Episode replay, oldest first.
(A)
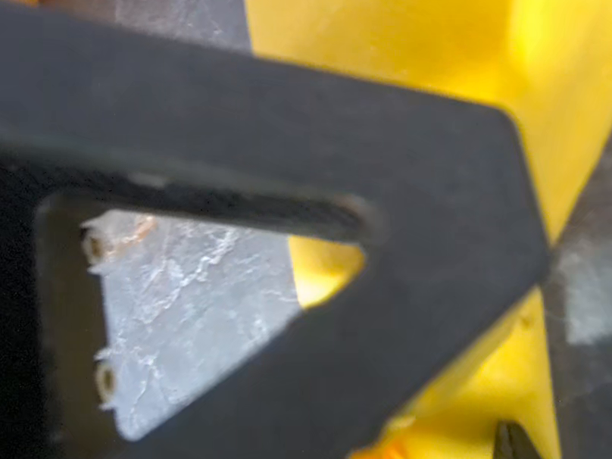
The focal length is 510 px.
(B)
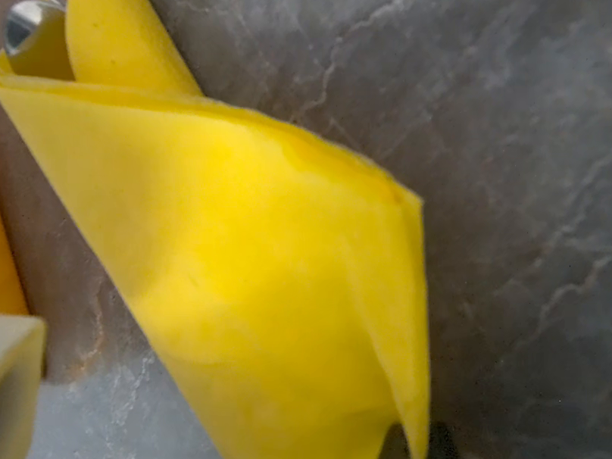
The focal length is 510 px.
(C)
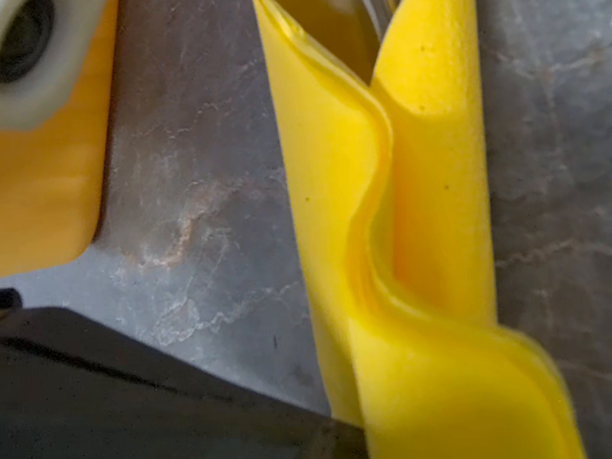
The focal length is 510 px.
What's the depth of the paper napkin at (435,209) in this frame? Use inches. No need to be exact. 3
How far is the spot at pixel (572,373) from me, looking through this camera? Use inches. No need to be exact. 3
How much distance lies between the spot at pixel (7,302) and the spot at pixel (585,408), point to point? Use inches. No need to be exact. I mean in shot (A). 4
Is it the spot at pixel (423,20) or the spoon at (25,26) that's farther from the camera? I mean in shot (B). spoon at (25,26)
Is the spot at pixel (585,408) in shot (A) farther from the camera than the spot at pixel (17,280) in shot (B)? No
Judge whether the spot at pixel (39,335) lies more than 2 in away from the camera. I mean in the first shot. Yes
